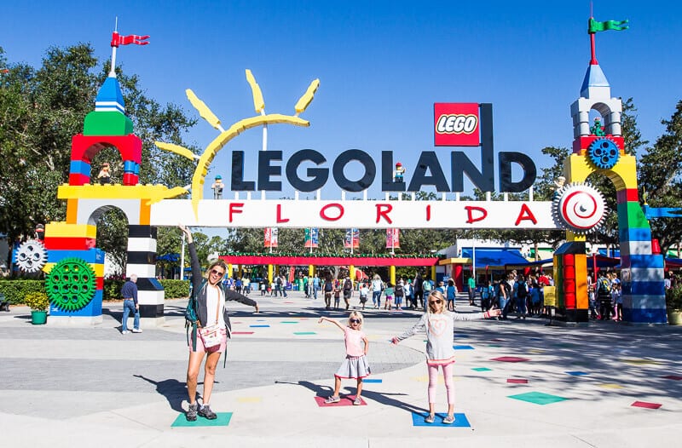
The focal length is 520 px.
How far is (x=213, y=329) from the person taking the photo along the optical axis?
5.96m

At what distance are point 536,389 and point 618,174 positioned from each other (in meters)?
13.2

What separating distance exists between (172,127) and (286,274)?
28.8m

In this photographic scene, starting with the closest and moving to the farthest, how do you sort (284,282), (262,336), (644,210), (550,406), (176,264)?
(550,406)
(262,336)
(644,210)
(284,282)
(176,264)

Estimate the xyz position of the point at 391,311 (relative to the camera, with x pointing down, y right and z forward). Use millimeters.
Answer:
(4282, 2486, 25500)

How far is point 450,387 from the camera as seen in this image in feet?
19.4

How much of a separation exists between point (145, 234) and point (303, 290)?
3730cm

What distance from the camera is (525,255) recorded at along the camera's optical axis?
55.0 meters

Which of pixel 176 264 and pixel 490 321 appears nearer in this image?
pixel 490 321

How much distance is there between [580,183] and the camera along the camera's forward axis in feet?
58.4

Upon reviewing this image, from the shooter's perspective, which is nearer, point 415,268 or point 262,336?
point 262,336

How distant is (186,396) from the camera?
23.1 ft

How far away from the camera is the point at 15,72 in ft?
123

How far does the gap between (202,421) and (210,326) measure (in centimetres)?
105

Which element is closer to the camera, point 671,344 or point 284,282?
point 671,344

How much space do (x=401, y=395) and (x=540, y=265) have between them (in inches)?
1039

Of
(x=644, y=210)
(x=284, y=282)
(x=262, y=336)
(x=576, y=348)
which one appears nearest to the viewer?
(x=576, y=348)

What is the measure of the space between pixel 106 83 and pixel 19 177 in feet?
43.0

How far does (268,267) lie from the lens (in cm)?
5216

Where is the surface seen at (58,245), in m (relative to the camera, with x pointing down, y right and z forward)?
(0.71, -9.17, 16.89)

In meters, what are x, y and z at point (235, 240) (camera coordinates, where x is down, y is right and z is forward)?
(2.42, -15.33, 75.75)

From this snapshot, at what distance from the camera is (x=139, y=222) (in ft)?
56.9

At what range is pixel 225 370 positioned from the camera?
8977 mm
